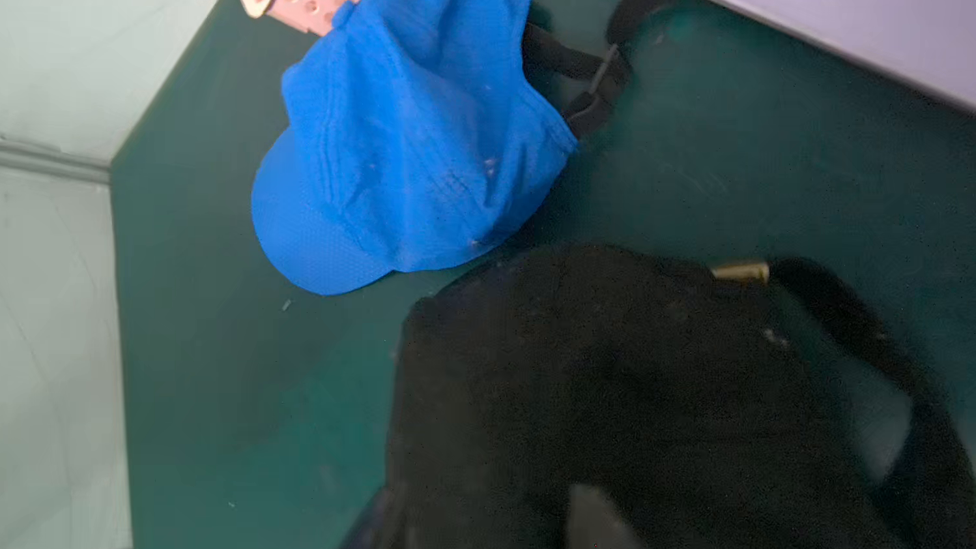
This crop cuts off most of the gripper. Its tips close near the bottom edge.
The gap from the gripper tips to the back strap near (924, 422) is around 17.4 cm.
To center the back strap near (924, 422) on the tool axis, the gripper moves 16.1 cm right and 3.4 cm down.
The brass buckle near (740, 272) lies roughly 16.0 cm from the fingertips.
